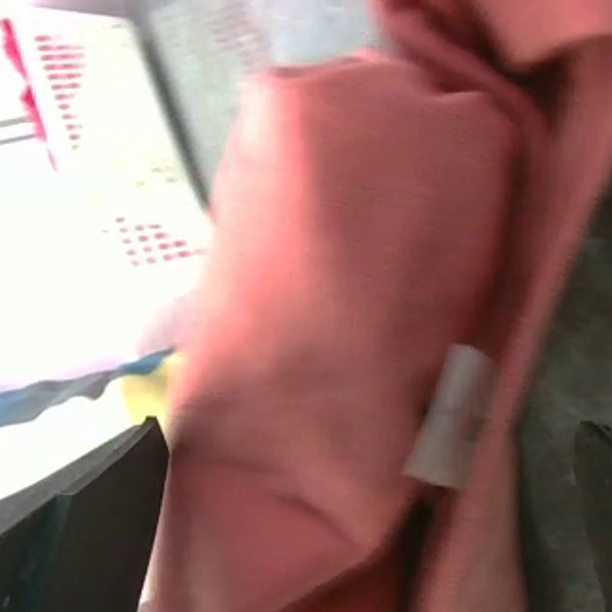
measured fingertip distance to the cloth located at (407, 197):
52 mm
